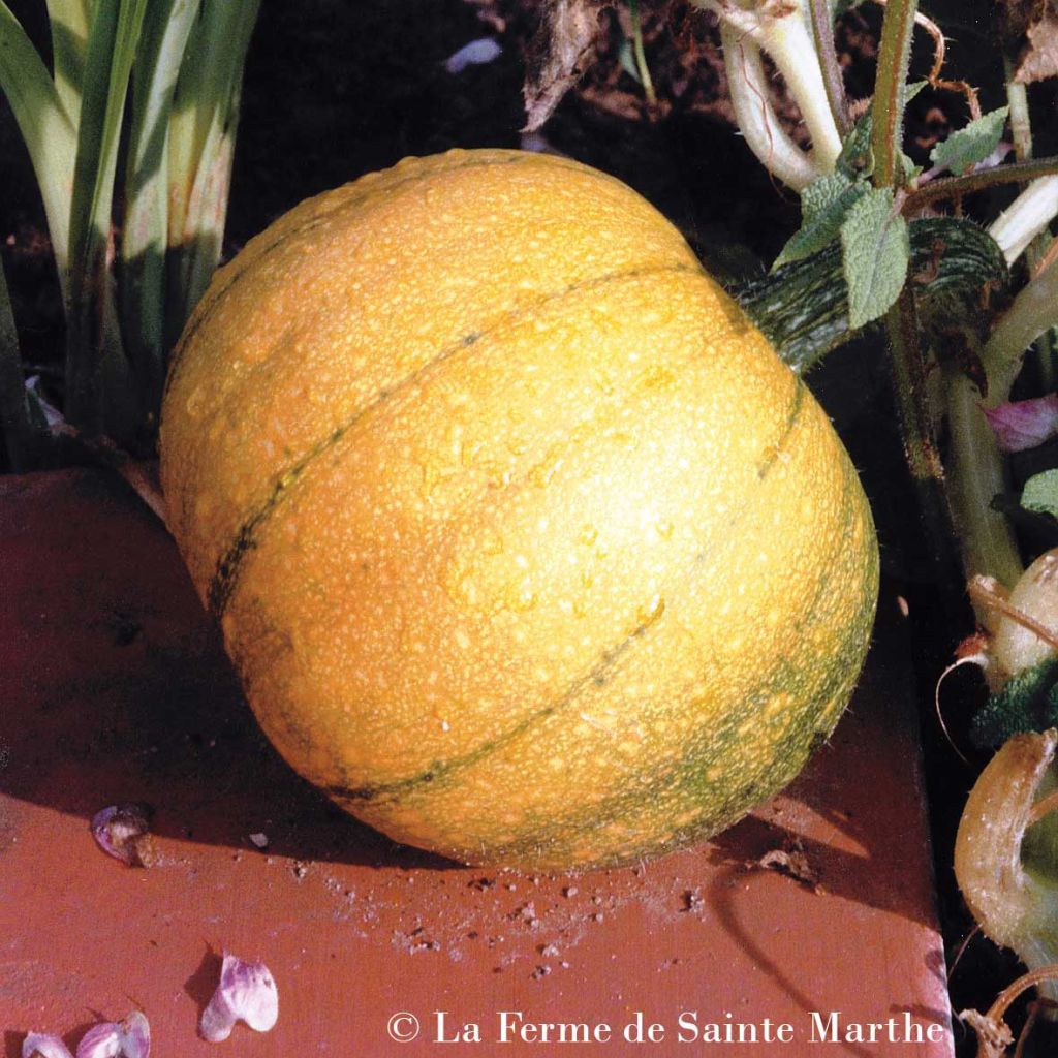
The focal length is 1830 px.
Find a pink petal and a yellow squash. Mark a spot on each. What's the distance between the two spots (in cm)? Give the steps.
Pink petal: pixel (240, 1000), depth ≈ 25.5 cm
Yellow squash: pixel (517, 516), depth ≈ 23.2 cm
Gap across the image ≈ 7.8 cm
Depth gap = 25.5 - 23.2 = 2.3 cm
Straight-line distance = √(gap across the image² + depth gap²) = √(7.8² + 2.3²) = 8.1 cm
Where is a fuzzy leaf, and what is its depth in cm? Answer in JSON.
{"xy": [874, 255], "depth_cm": 24.1}
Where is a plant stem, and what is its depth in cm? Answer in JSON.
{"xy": [919, 430], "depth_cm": 28.2}
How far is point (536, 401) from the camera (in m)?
0.23
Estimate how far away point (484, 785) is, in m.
0.24
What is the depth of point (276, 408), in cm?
24.3
